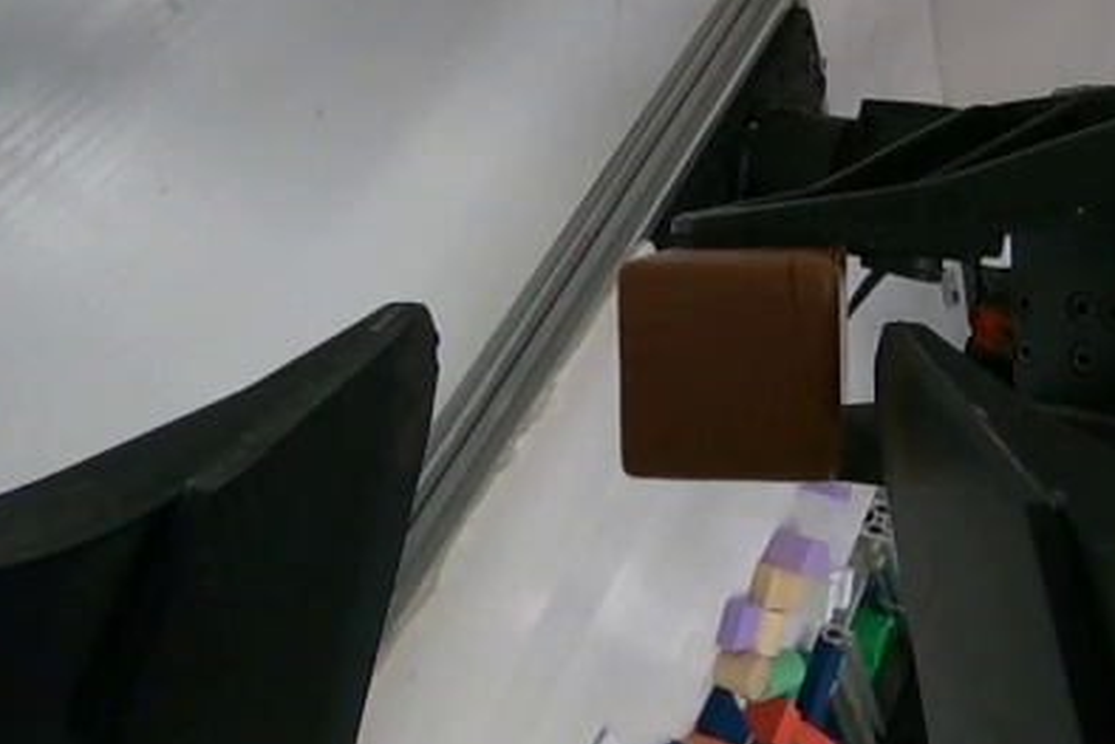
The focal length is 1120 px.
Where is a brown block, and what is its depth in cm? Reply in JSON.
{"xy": [728, 335], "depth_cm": 15.0}
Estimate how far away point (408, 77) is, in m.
0.395
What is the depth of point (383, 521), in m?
0.131
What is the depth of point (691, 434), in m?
0.151
